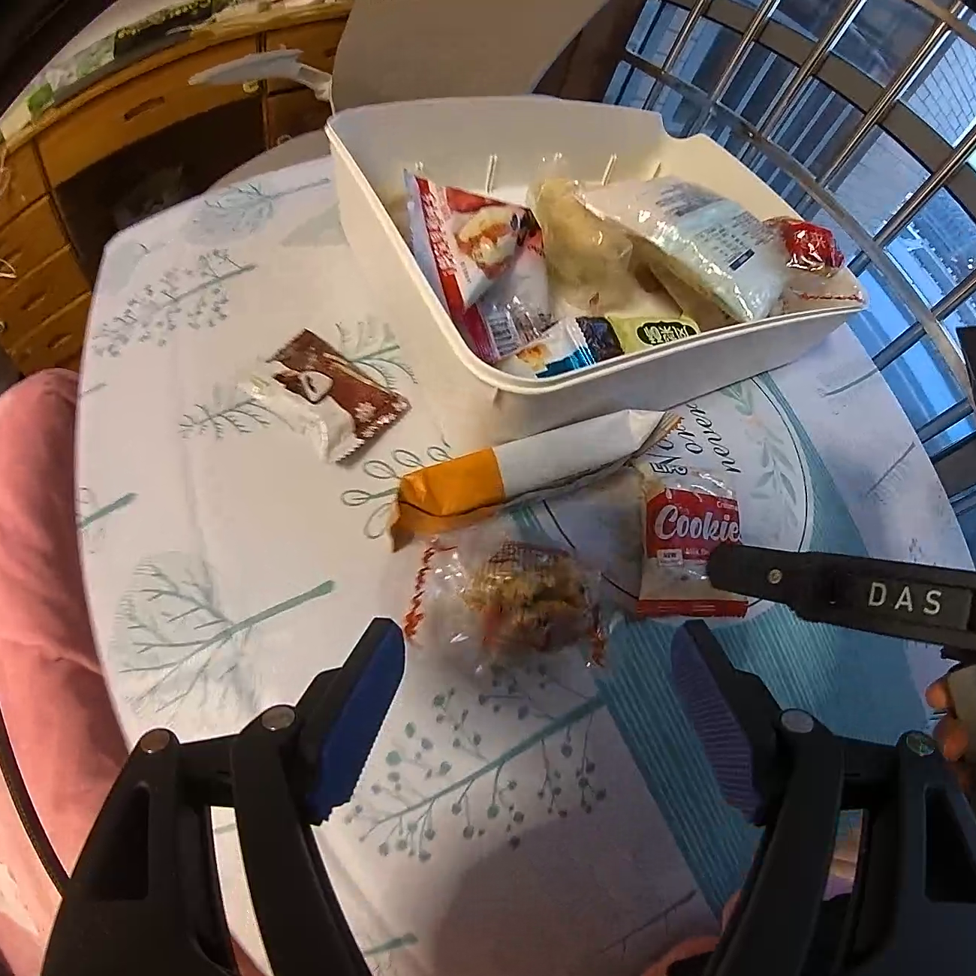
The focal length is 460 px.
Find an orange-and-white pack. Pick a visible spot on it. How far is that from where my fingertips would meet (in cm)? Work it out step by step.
Where the fingertips would meet: pixel (531, 630), depth ≈ 13.1 cm
Orange-and-white pack: pixel (528, 470), depth ≈ 18.0 cm
Forward = object depth - fingertip depth = 18.0 - 13.1 = 4.9 cm
Right of the fingertips ≈ -0.1 cm
Down from the fingertips ≈ -5.0 cm
Total distance = √(forward² + right² + down²) = √(4.9² + (-0.1)² + (-5.0)²) = 7.0 cm
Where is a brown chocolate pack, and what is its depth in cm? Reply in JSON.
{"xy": [329, 395], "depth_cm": 20.1}
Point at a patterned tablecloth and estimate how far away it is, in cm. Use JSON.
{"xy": [236, 601], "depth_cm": 17.5}
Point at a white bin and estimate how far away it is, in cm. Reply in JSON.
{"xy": [611, 376], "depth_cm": 15.8}
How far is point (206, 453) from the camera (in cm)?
19.3
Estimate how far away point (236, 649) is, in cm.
16.8
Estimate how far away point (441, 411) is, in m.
0.208
